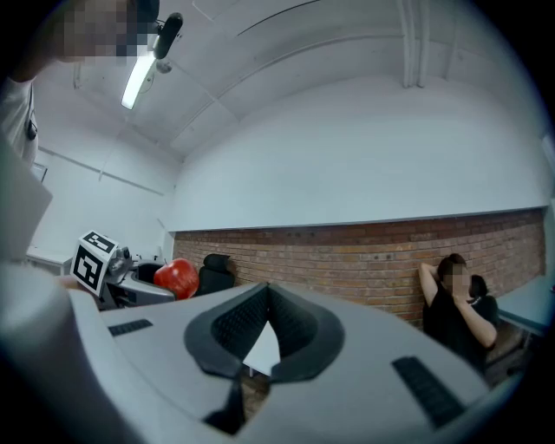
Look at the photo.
[request] Locate the apple with one point.
[reply] [176, 277]
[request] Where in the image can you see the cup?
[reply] Not in the image
